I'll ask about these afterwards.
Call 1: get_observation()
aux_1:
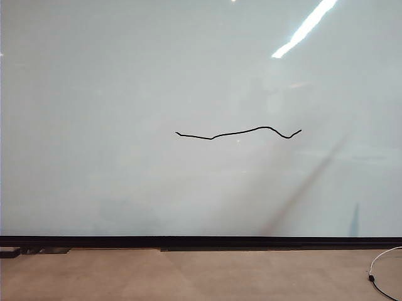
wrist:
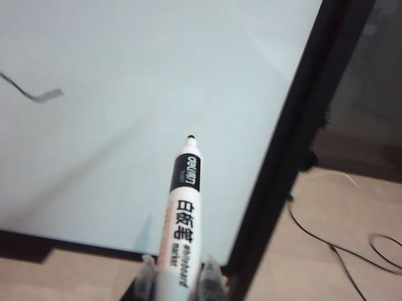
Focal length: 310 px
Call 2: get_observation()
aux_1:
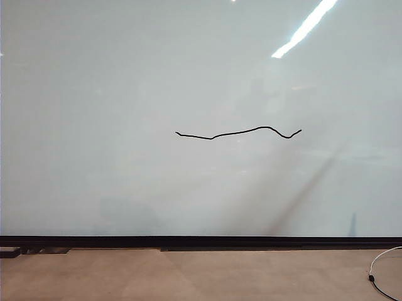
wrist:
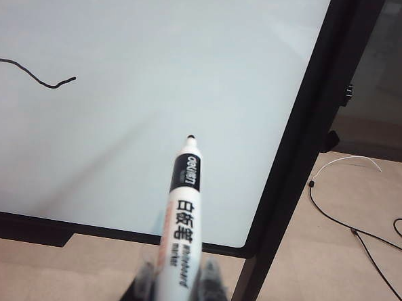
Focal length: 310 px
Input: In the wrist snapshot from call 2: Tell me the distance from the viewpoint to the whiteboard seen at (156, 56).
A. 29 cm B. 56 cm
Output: A
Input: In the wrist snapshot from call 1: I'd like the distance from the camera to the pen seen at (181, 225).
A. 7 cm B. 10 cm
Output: B
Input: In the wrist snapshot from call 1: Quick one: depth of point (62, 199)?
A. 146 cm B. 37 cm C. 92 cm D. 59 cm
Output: B
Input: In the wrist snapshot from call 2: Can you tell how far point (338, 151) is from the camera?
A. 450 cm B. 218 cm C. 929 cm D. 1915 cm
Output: B
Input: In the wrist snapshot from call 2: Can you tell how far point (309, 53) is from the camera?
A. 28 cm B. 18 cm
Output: A
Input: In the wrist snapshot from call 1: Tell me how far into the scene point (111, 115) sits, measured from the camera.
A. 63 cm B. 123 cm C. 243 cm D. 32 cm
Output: D
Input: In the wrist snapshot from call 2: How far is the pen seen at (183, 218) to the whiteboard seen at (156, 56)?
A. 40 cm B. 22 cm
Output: B
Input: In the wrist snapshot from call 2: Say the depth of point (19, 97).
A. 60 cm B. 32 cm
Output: B
